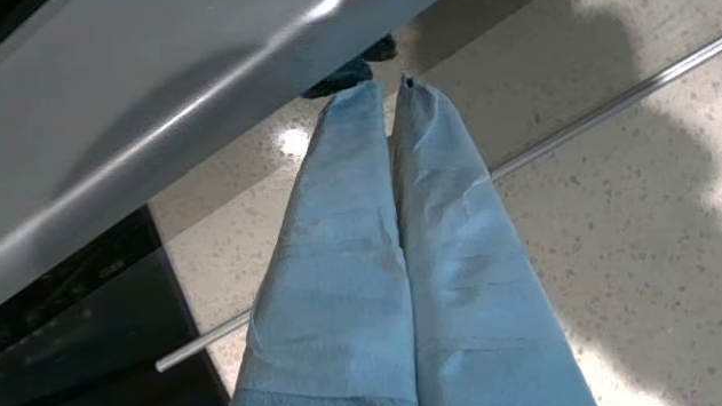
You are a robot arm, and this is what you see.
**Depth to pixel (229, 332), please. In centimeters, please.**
42.3

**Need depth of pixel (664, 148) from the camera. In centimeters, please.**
34.2

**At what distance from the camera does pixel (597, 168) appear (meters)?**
0.352

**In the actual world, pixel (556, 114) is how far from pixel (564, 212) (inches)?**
1.8

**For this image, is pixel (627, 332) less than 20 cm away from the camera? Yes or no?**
no

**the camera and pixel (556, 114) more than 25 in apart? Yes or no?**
no

